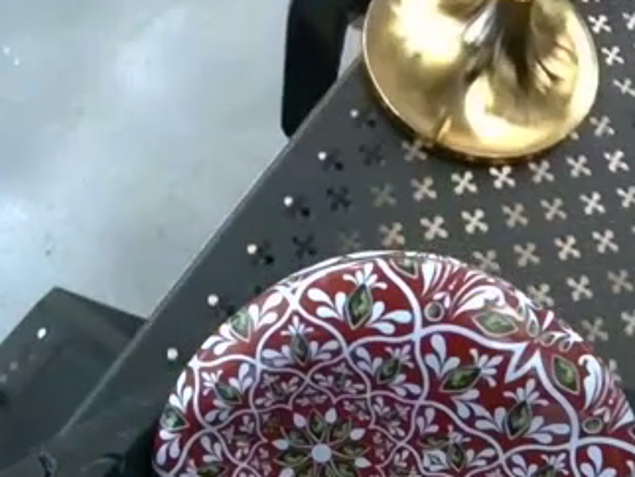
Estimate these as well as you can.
Distance from the claw tips to the round red-and-white patterned holder at column 405, row 462 is estimated at 3.1 cm.
